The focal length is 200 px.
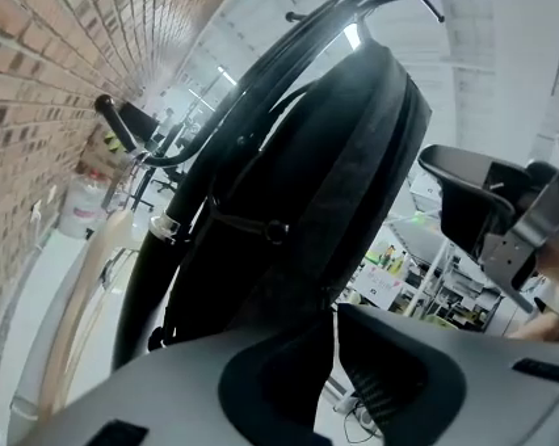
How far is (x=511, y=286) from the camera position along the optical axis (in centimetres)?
8.4

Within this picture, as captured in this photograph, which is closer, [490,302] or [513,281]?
[513,281]

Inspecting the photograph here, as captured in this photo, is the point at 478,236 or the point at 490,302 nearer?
the point at 478,236

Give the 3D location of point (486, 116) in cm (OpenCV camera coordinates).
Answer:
(190.0, -104.7, 106.4)

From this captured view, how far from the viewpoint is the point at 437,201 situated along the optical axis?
43.42 inches

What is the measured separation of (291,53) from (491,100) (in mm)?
2116

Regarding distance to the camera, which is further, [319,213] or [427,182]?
[427,182]

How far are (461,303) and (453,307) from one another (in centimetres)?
19.2

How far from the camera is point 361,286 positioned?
123.9 cm

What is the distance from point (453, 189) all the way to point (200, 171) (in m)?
0.257

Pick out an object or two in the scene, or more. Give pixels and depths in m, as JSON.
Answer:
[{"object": "backpack", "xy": [306, 181], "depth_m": 0.152}]

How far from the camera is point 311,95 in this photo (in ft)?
0.517

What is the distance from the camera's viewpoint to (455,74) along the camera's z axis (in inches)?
38.74

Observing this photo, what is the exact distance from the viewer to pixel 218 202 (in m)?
0.187

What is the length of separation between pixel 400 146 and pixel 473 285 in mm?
4772

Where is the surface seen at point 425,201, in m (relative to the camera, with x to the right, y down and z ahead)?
(1.116, -0.163, 1.244)

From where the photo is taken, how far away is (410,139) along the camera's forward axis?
13.7 cm

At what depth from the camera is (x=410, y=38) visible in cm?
101.0
